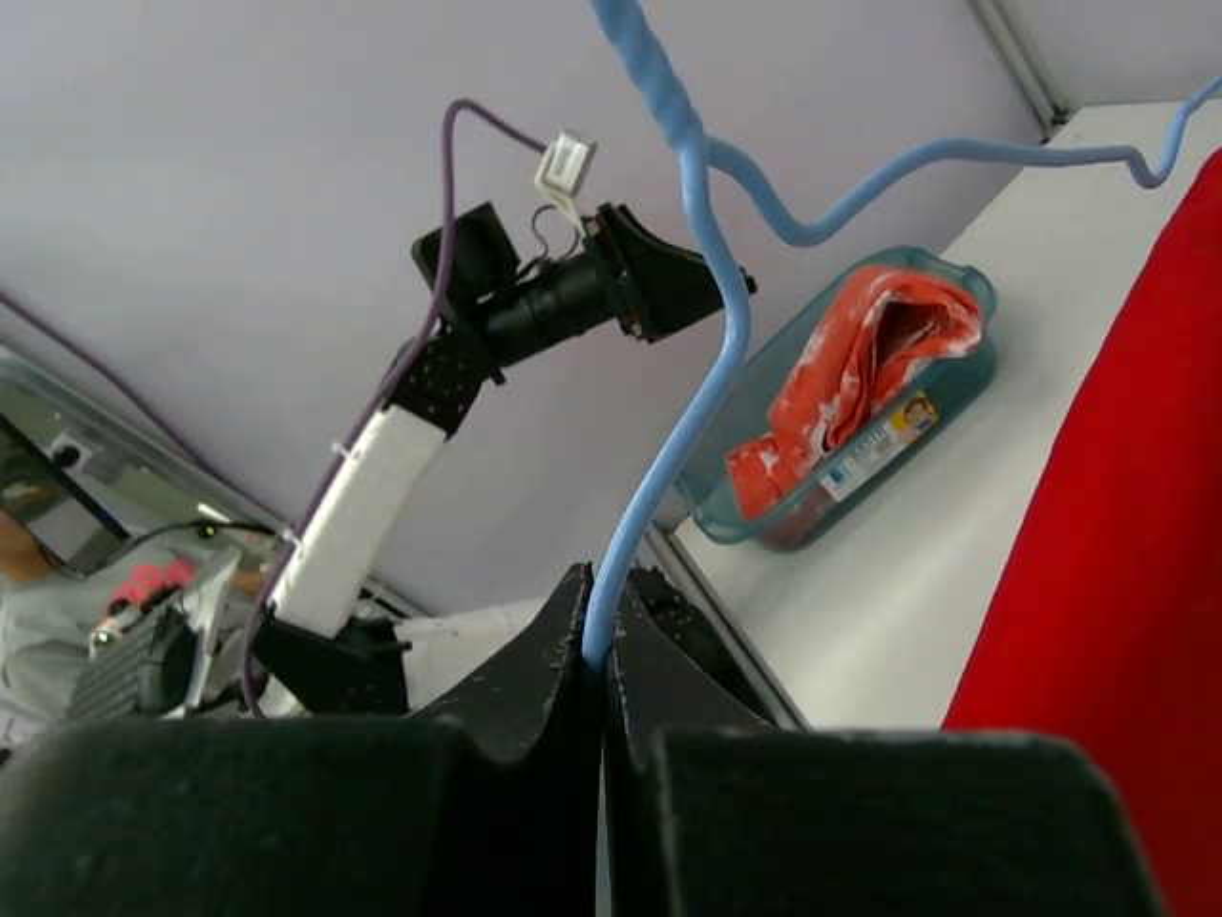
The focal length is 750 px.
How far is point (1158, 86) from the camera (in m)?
0.788
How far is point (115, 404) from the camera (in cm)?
79.2
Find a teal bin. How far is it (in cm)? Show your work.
Location: (948, 386)
Endpoints: (701, 530), (977, 271)
Size in the image = sqrt((977 - 701)^2 + (530 - 271)^2) = 378 px
True size: about 36.3 cm
Depth = focal length * true size / size in the image = 750 * 36.3 / 378 = 72.0 cm
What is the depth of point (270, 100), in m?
0.726
